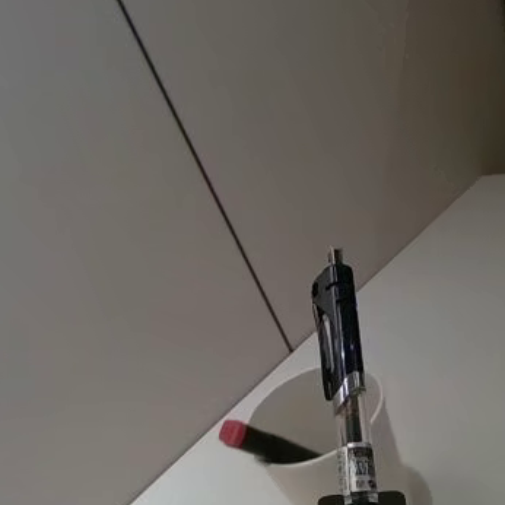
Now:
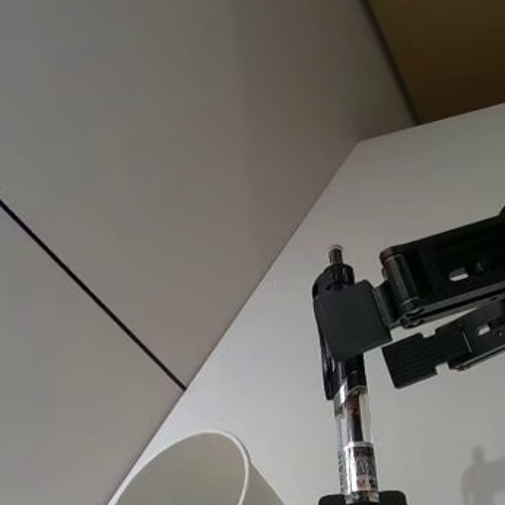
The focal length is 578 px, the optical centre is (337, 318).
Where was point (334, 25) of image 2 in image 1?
[483, 67]
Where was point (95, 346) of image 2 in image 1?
[231, 293]
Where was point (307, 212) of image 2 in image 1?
[422, 226]
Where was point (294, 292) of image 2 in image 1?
[405, 284]
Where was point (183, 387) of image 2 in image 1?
[290, 349]
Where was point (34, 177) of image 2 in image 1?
[221, 140]
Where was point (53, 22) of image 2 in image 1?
[265, 20]
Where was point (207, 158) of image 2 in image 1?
[354, 158]
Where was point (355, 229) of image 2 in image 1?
[467, 248]
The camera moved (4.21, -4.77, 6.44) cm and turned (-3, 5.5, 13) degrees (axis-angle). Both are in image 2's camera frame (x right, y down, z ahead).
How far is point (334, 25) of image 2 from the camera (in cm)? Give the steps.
Same point in image 1: (483, 67)
Lens distortion: small
Without the rotation = (483, 67) rotated by (3, -5.5, -13) degrees = (365, 14)
Disparity in x = 365 - 334 = 31 px
Pixels from centre = 365 - 337 = 28 px
Depth = (focal length * move right - pixels from centre * move ahead) / disparity = (578 * 4.21 - 28 * 6.44) / 31 = (2433.38 - 180.32) / 31 = 2253.06 / 31 = 72.7 cm
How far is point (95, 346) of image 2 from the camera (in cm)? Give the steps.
Same point in image 1: (231, 293)
Lens distortion: small
Without the rotation = (231, 293) rotated by (3, -5.5, -13) degrees = (166, 293)
Disparity in x = 166 - 95 = 71 px
Pixels from centre = 166 - 337 = -171 px
Depth = (focal length * move right - pixels from centre * move ahead) / disparity = (578 * 4.21 - (-171) * 6.44) / 71 = (2433.38 - (-1101.24)) / 71 = 3534.62 / 71 = 49.8 cm
